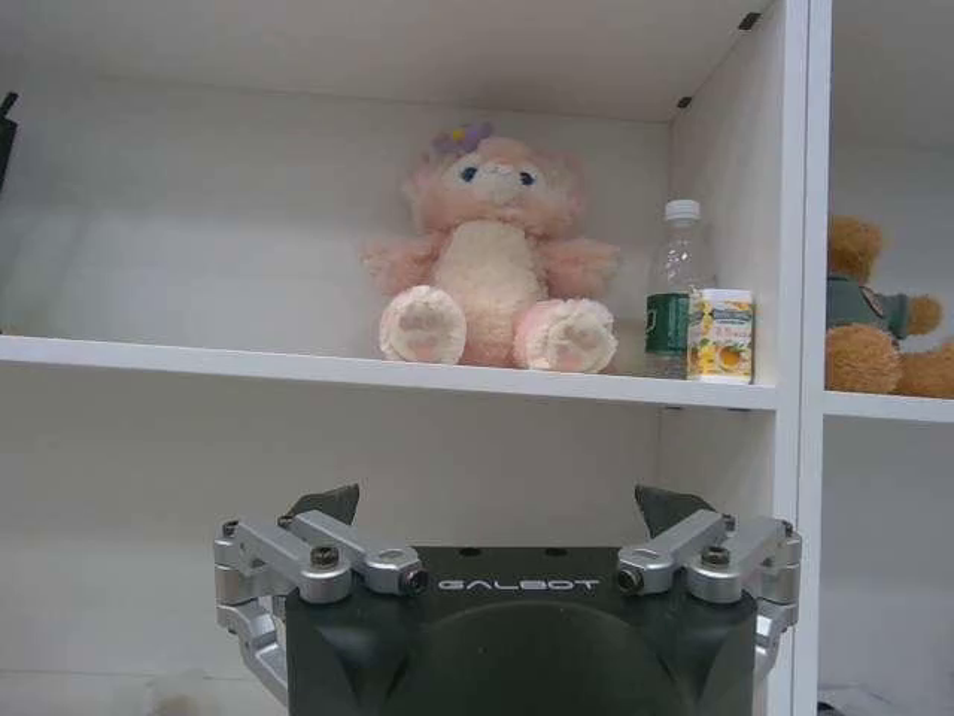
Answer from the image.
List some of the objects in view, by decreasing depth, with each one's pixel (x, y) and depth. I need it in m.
- clear plastic bottle: [681, 264], 0.547 m
- pink plush toy: [500, 275], 0.537 m
- white yellow container: [720, 327], 0.478 m
- brown teddy bear: [866, 327], 0.472 m

